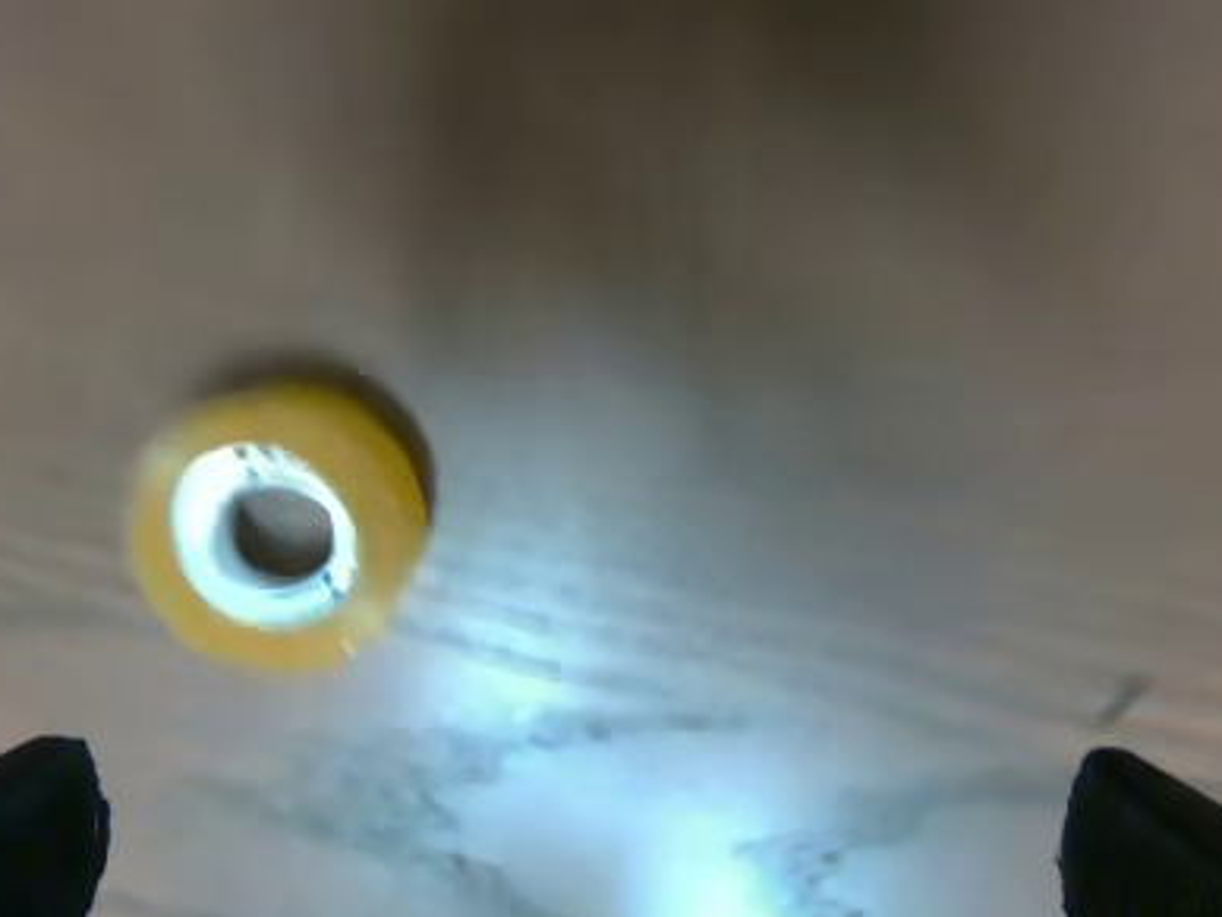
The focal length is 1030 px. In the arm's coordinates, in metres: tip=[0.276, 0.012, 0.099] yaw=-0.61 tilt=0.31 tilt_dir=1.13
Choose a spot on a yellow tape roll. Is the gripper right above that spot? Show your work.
Yellow tape roll: pixel (281, 527)
Spot straight below the gripper: (595, 521)
Offset right in the picture ≈ -0.067 m
Offset up in the picture ≈ -0.003 m
Picture right, in the arm's axes = (cos(yaw), sin(yaw)) = (cos(-0.61), sin(-0.61)) = (0.820, -0.573)
Picture up, in the arm's axes = (-sin(yaw), cos(yaw)) = (0.573, 0.820)
Move = offset right · picture right + offset up · picture up = -0.067 · (0.820, -0.573) + (-0.003) · (0.573, 0.820) = (-0.057, 0.036) m
New position = tip + move = (0.276, 0.012) + (-0.057, 0.036) = (0.219, 0.048) m
Distance to move = √((-0.057)² + 0.036²) = 0.067 m
Lined up (within 0.02 m)? 0.067 ≥ 0.02, so no
